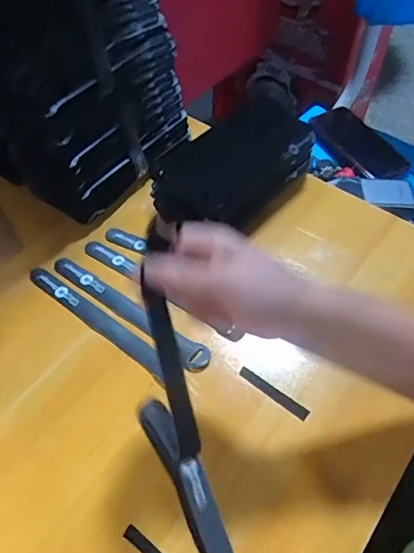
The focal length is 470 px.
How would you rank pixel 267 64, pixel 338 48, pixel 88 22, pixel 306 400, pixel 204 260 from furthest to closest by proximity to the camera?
pixel 267 64 > pixel 338 48 > pixel 88 22 > pixel 306 400 > pixel 204 260

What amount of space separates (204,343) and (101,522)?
0.177 m

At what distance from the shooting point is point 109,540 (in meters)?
0.346

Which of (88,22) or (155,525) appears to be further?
(88,22)

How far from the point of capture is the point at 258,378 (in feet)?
1.412

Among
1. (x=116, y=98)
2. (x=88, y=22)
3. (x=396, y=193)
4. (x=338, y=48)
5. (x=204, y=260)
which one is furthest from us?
(x=338, y=48)

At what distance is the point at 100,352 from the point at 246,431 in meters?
0.156

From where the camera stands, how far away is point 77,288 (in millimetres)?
496

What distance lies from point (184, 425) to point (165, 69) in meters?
0.460

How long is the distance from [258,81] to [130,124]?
37.91 inches

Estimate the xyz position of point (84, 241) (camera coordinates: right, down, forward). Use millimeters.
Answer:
(-139, -39, 537)

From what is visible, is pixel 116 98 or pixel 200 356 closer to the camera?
pixel 200 356

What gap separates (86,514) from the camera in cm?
35.5

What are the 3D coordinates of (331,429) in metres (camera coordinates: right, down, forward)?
(0.108, 0.132, 0.398)

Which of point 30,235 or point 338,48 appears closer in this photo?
point 30,235

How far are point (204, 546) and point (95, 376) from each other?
20.9cm

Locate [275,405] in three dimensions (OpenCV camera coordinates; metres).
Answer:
(0.061, 0.115, 0.414)

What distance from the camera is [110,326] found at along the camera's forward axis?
46.3 centimetres

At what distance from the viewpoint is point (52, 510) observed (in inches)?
14.05

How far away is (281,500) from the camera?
0.366 meters

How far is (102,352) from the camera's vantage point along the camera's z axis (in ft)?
1.464

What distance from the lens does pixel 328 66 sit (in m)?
1.252

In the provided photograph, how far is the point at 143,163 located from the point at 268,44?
2.951ft
